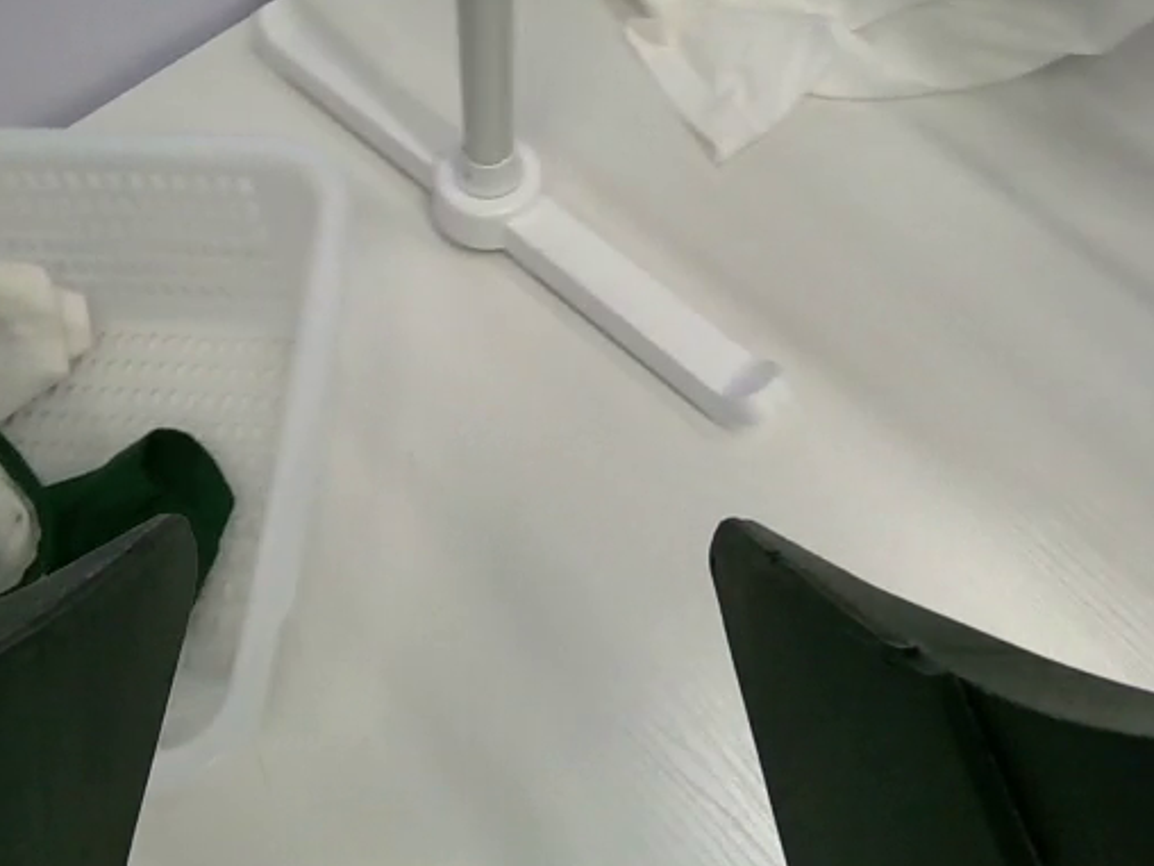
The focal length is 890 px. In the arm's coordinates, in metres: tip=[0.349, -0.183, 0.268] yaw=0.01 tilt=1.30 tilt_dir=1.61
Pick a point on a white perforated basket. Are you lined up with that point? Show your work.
White perforated basket: pixel (198, 246)
Spot straight below the gripper: (523, 721)
Offset right in the picture ≈ -0.150 m
Offset up in the picture ≈ 0.213 m
Picture right, in the arm's axes = (cos(yaw), sin(yaw)) = (cos(0.01), sin(0.01)) = (1.000, 0.010)
Picture up, in the arm's axes = (-sin(yaw), cos(yaw)) = (-0.010, 1.000)
Move = offset right · picture right + offset up · picture up = -0.150 · (1.000, 0.010) + 0.213 · (-0.010, 1.000) = (-0.152, 0.211) m
New position = tip + move = (0.349, -0.183) + (-0.152, 0.211) = (0.197, 0.028) m
Length of the move = √((-0.152)² + 0.211²) = 0.260 m
Lined up (within 0.02 m)? 0.260 ≥ 0.02, so no
